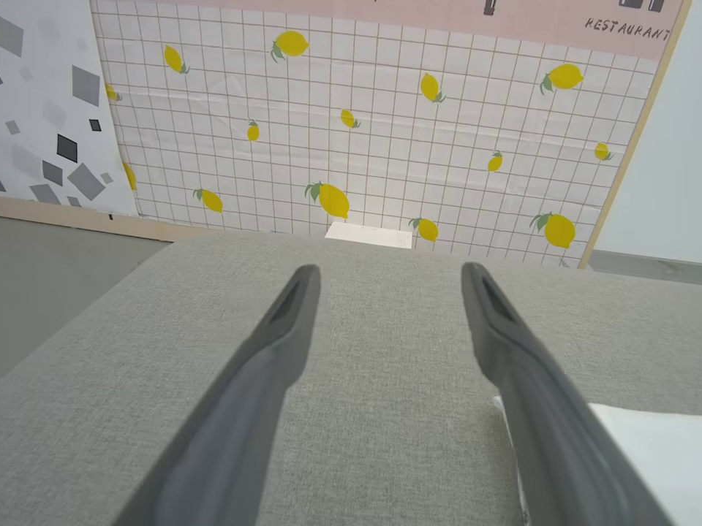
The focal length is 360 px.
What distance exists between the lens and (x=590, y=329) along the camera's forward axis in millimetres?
314

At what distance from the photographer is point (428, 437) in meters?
0.227

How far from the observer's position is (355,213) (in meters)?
0.964

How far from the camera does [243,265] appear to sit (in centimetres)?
40.3

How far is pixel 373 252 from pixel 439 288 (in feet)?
0.340

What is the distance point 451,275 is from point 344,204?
60.1 cm

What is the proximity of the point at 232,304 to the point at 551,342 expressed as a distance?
28.8cm

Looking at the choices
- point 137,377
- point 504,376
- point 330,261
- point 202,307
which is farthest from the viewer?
point 330,261

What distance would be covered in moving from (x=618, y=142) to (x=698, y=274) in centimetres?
68.4

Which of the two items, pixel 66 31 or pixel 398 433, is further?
pixel 66 31

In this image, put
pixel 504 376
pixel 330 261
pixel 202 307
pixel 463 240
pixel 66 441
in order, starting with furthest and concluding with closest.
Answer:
1. pixel 463 240
2. pixel 330 261
3. pixel 202 307
4. pixel 66 441
5. pixel 504 376

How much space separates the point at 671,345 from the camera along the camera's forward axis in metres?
0.298

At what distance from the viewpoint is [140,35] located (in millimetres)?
813

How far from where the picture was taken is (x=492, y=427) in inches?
9.09

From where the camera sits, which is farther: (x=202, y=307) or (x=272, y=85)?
(x=272, y=85)

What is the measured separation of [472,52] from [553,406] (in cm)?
83.4

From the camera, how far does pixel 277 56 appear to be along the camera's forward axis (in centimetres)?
79.1

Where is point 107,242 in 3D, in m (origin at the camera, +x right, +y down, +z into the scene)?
(-0.740, -0.063, 1.127)

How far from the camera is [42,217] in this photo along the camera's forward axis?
3.821 ft

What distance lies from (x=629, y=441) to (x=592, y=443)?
22.8cm

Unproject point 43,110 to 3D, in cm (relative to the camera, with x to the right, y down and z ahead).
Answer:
(-81.2, -40.3, 95.2)

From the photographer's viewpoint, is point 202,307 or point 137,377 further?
point 202,307

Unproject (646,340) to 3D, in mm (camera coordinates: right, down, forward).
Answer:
(267, 70, 304)
